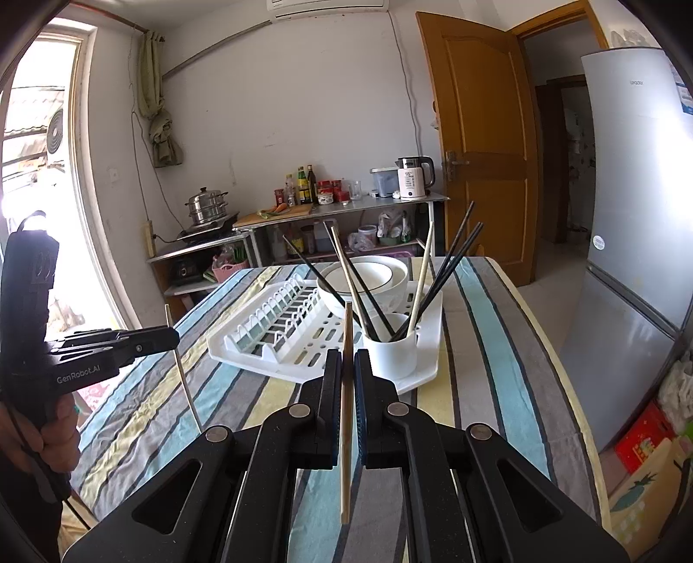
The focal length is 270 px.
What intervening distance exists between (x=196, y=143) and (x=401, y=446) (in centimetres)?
195.2

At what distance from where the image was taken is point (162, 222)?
140.7cm

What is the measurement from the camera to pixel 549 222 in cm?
219.2

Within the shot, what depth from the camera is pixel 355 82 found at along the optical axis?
128.3 cm

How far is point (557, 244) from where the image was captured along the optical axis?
2.126 metres

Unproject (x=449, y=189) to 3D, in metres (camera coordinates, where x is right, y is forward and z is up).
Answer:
(0.572, 1.296, 0.547)

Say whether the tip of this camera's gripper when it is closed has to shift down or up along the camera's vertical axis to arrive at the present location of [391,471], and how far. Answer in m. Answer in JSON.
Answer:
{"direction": "down", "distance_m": 0.132}

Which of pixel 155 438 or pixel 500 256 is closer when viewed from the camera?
pixel 155 438

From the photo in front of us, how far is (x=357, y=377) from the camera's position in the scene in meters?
0.098

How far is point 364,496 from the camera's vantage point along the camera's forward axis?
0.184 meters

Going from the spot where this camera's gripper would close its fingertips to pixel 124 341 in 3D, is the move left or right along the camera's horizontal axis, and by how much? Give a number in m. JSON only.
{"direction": "left", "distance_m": 0.212}

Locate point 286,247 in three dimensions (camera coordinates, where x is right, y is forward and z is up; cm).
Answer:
(-35.5, 160.0, 26.9)

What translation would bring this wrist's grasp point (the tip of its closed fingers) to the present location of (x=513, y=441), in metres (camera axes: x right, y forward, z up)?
(0.171, 0.069, -0.116)

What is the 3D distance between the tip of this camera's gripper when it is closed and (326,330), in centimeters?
29.4

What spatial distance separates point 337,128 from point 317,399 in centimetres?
168.9

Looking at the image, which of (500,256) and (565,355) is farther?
(500,256)

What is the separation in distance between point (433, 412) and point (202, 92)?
2.025 m

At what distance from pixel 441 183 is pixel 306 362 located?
1.493 metres

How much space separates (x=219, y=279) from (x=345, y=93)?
1344 mm

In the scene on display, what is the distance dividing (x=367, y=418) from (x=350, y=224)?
1630 mm

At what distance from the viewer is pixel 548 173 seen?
1965 millimetres

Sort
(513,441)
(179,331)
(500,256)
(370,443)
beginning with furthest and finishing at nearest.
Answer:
(500,256), (179,331), (513,441), (370,443)

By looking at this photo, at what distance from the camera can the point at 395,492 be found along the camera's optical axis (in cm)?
18.4

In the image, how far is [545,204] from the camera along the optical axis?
216.2cm

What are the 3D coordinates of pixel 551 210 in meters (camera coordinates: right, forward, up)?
(2.216, 2.122, 0.858)

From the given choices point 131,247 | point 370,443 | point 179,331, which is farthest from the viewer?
point 131,247
